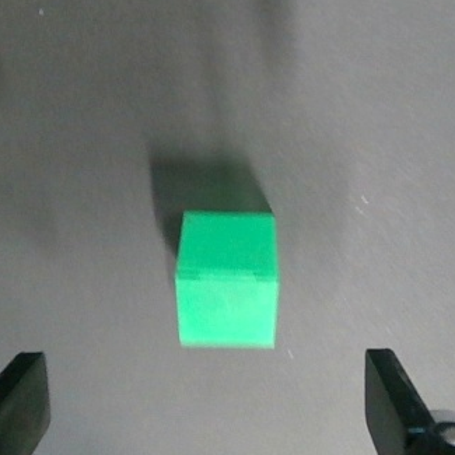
Q1. what sideways move puts the gripper in line with the green cube located at (x=226, y=280)? In cm, please.
A1. 0.5 centimetres right

Q2. How far away from the viewer does the green cube located at (x=226, y=280) sit?
A) 18.2 centimetres
B) 8.7 centimetres
A2. A)

